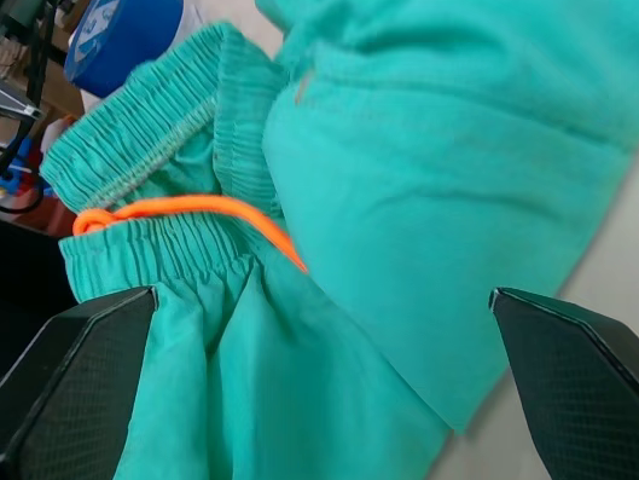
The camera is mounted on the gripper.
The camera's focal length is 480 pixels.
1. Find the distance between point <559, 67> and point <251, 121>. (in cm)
~10.2 centimetres.
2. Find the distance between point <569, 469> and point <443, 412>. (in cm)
~5.0 centimetres.
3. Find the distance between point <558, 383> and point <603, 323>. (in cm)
~1.3 centimetres.
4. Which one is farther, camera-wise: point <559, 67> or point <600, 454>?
Point <559, 67>.
